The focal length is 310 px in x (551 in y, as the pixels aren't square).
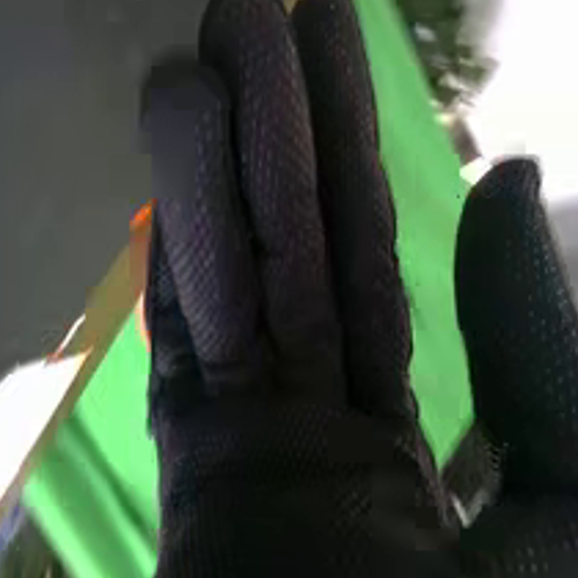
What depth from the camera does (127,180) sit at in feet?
0.837

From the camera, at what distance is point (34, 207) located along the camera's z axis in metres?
0.188

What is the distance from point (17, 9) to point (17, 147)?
4.9cm

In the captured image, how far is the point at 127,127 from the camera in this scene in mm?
219

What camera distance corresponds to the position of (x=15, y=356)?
261mm

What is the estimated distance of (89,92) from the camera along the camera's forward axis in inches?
6.86

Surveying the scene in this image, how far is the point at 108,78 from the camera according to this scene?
0.181m

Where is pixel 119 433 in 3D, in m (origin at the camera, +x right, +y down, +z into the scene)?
(-0.777, 0.373, 1.414)

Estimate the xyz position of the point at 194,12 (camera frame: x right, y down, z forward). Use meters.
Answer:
(-0.064, -0.104, 0.205)

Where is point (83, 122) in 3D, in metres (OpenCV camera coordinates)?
(-0.123, -0.056, 0.183)

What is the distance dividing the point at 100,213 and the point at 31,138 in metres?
0.091

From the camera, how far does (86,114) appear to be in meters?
0.182

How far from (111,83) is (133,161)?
66 mm

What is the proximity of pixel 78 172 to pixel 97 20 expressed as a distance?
7.2cm

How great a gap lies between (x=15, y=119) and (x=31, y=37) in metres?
0.029

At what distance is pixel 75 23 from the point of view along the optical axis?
145 mm

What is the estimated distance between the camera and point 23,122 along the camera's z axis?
151 mm
